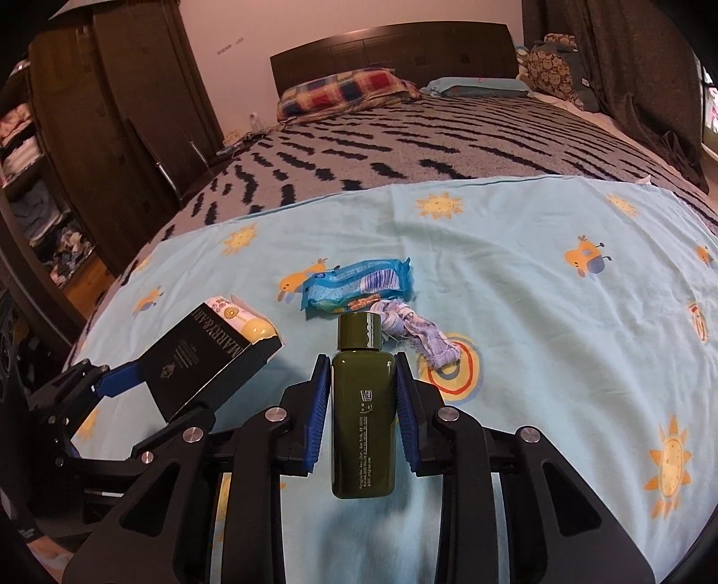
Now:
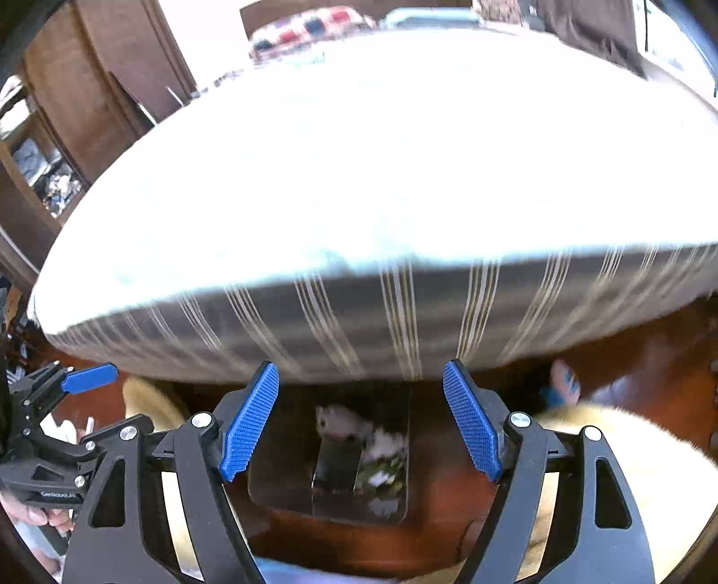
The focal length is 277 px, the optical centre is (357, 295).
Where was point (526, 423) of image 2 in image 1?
on the gripper
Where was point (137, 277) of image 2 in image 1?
out of view
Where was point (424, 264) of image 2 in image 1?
out of view
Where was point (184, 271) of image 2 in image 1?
out of view
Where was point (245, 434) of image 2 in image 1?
on the gripper
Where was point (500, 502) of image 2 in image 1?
on the gripper
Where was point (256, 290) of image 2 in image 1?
out of view
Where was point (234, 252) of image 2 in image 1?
out of view
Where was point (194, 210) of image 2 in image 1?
out of view
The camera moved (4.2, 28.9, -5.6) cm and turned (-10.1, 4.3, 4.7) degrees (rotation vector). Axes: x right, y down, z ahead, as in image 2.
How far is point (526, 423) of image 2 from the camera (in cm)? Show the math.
In image 1: it moves with the camera, so can't triangulate
Estimated depth: about 6.2 cm
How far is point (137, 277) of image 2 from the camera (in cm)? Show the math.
In image 1: out of view, so can't triangulate
Estimated depth: about 14.8 cm
